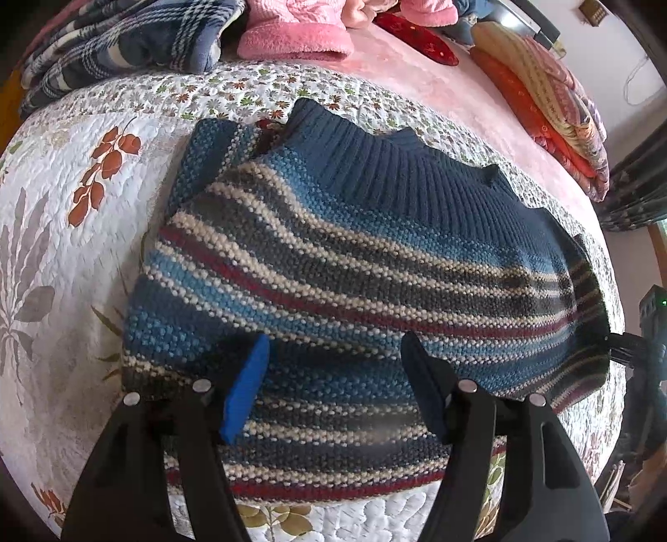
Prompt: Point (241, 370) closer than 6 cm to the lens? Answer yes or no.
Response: no

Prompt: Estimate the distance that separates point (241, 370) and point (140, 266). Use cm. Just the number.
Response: 11.0

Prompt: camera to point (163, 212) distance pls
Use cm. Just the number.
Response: 14.4

